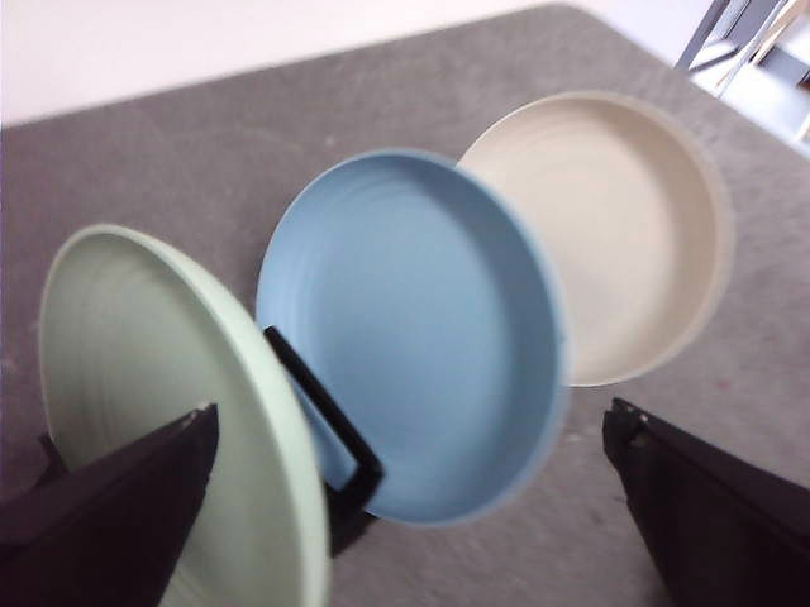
the blue plate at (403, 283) separation from fingertips: 21.5cm
